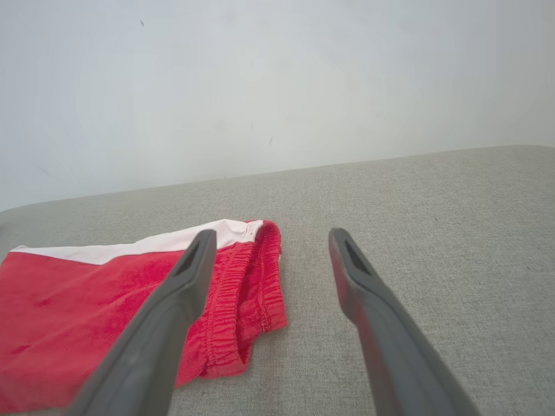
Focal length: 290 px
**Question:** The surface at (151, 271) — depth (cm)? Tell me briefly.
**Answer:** The camera is separated from the surface at (151, 271) by 23.8 centimeters.

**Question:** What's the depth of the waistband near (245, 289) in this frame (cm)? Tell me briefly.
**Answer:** The range from the camera to the waistband near (245, 289) is 19.8 centimeters.

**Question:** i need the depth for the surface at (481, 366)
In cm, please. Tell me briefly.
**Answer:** In this image, the depth of the surface at (481, 366) is roughly 15.9 centimeters.

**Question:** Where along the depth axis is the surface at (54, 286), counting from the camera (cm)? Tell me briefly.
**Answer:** From the lens, the surface at (54, 286) is about 25.2 centimeters away.

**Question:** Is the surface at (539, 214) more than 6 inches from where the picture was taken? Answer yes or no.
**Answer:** yes

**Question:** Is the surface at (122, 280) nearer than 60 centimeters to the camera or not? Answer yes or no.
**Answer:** yes

